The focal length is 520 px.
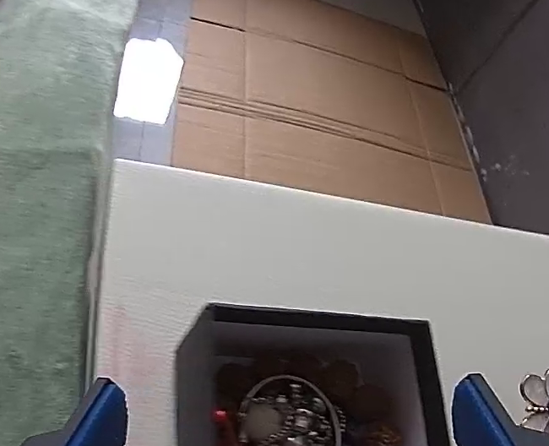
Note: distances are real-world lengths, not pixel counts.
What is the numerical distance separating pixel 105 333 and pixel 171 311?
0.035m

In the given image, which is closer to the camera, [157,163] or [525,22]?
[157,163]

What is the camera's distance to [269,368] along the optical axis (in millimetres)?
223

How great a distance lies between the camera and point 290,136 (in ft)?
3.297

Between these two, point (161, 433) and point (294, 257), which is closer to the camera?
point (161, 433)

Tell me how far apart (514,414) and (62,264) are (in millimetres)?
284

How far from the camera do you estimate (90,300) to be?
0.807ft

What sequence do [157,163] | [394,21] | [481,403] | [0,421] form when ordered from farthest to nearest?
1. [394,21]
2. [157,163]
3. [0,421]
4. [481,403]

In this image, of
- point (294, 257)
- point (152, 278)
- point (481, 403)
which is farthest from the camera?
point (294, 257)

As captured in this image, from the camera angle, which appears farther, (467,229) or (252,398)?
(467,229)

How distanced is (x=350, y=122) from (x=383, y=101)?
14.4cm

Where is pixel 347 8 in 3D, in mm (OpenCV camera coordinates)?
(202, -606, 1365)

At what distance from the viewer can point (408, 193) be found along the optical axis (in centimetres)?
103.9

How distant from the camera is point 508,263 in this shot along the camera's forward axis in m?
0.361

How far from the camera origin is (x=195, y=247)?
273mm

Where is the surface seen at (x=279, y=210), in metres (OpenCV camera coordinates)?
(0.003, -0.007, 0.306)

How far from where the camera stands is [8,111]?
0.276 m

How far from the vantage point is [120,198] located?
270 millimetres

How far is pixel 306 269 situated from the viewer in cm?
29.2

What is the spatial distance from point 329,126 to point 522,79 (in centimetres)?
46.5

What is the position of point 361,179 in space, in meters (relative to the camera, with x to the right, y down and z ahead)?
(0.170, -0.086, 1.010)

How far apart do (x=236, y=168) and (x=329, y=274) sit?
2.094 ft

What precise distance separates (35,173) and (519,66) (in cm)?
111.0
